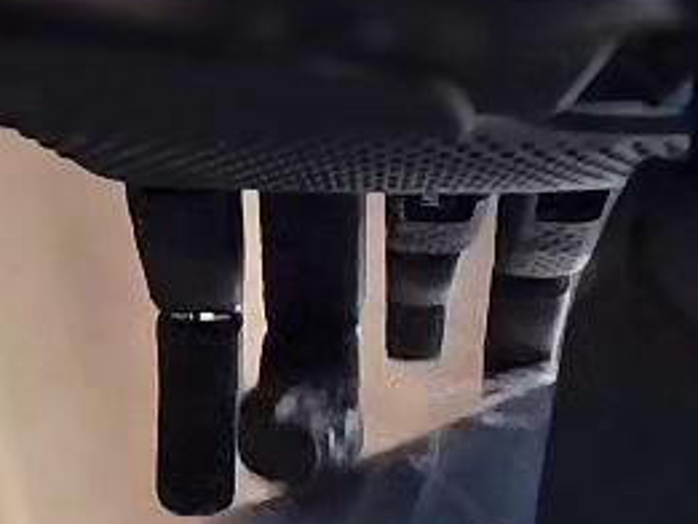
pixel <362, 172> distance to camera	7.6 cm
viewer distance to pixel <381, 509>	10.5 cm
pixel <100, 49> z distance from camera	5.5 cm
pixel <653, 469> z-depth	5.8 cm
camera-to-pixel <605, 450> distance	6.2 cm
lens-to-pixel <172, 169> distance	7.8 cm
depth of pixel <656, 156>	6.2 cm
